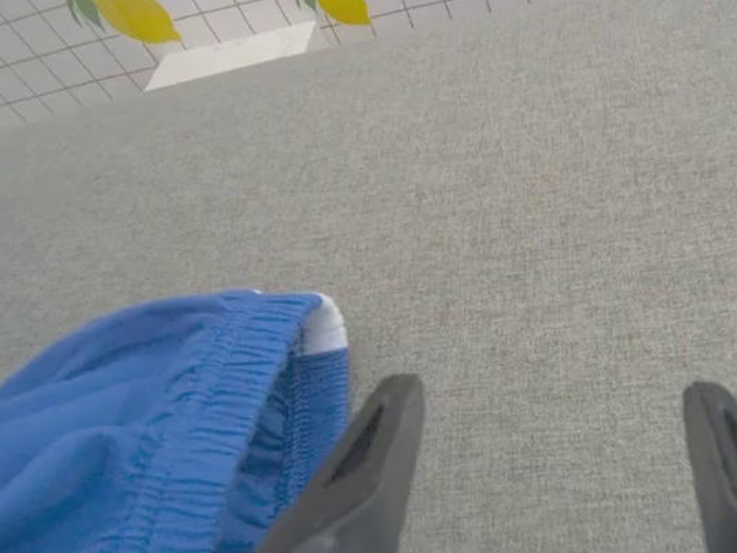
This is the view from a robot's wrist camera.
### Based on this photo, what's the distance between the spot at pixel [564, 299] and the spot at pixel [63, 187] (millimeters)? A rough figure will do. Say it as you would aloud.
two hundred fifty-three millimetres

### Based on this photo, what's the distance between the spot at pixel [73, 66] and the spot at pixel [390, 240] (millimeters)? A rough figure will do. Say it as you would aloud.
nine hundred millimetres

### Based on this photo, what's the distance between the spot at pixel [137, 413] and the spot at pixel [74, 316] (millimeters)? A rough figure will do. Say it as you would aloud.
one hundred twenty-six millimetres

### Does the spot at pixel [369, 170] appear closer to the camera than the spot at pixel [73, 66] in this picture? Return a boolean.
true

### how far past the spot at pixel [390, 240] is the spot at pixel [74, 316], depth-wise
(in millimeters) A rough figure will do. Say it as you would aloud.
thirty-nine millimetres

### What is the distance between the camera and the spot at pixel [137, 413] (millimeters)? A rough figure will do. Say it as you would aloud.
one hundred sixty-two millimetres

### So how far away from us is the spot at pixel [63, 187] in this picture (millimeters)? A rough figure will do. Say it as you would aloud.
three hundred fifty-one millimetres

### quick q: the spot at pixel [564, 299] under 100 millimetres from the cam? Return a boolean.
false

